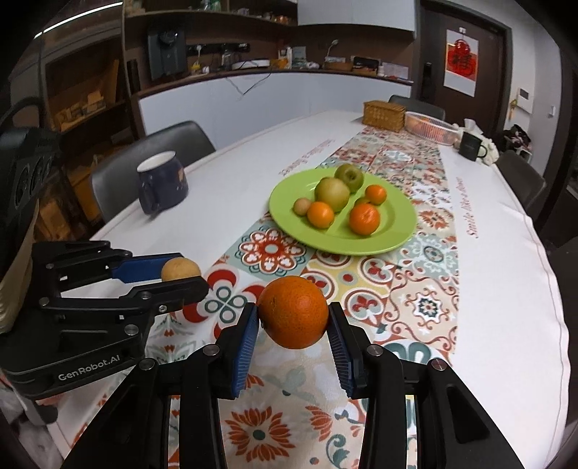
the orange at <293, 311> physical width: 3.4 cm
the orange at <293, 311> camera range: 9.7 cm
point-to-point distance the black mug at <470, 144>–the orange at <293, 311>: 89.8 cm
